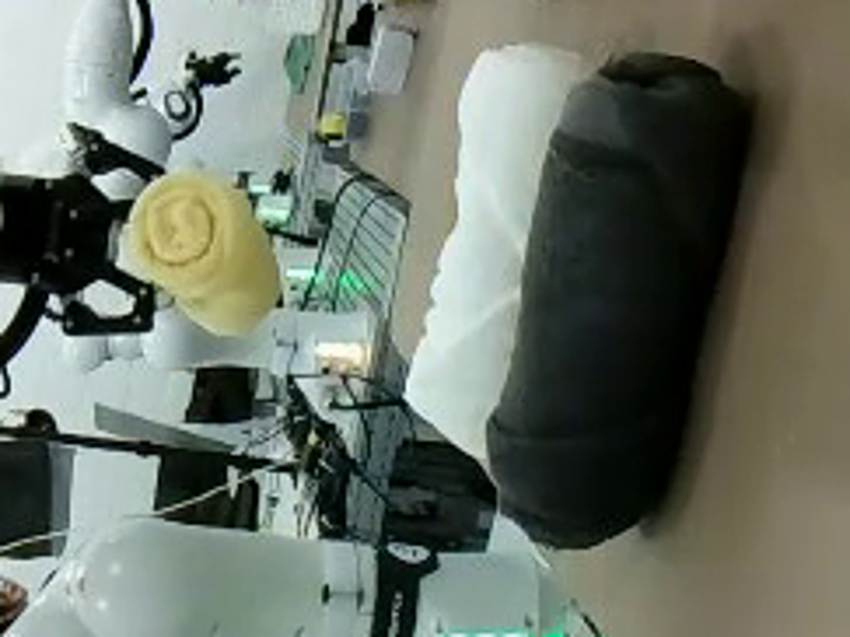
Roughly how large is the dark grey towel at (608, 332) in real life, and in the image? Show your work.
Physical size ~ 21.2 cm
Edge pixels: (563, 547), (668, 58)
Size in pixels = sqrt((668 - 563)**2 + (547 - 58)**2) = 500 px
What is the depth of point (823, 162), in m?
0.453
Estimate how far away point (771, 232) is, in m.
0.489
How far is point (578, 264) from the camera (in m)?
0.511
